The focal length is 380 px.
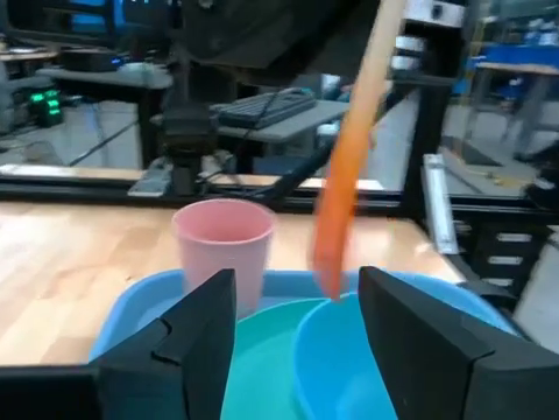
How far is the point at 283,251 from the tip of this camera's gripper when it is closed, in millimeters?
387

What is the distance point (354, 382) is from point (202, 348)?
21.2cm

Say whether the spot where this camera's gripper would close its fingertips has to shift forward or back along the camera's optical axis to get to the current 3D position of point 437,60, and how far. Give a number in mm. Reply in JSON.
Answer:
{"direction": "forward", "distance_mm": 64}

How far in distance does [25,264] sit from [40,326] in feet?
0.41

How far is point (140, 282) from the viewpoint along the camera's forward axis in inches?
14.57

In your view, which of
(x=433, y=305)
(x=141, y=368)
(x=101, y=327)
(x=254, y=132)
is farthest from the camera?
(x=254, y=132)

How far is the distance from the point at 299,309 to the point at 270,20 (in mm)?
259

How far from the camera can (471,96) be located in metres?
4.92

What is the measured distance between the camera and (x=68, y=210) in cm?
55.9

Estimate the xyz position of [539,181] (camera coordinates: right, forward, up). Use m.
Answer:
(0.444, 0.663, 0.049)

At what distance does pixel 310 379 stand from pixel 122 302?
201mm

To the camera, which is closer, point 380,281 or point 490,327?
point 490,327

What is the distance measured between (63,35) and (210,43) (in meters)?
0.05

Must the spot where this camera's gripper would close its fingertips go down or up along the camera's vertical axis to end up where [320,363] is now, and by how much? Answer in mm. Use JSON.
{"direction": "down", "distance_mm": 75}

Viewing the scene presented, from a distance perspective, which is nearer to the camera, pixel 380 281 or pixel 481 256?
pixel 380 281

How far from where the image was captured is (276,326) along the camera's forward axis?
12.25 inches

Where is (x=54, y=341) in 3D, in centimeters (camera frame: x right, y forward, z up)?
(-19.8, 31.7, -11.5)

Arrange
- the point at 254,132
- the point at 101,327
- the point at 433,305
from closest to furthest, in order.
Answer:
the point at 433,305 < the point at 101,327 < the point at 254,132

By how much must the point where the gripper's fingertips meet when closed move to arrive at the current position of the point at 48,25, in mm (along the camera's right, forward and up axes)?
(-83, 15, 84)

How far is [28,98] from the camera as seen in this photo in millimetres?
4286

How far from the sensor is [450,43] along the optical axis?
0.17 m

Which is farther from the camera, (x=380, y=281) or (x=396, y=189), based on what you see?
(x=396, y=189)

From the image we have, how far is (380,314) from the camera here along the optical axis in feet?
0.30

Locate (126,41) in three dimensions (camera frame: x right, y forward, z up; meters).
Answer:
(-0.057, 0.136, 0.062)

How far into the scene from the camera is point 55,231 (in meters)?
0.50

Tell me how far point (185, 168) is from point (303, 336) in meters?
0.42

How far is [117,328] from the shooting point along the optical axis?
12.33 inches
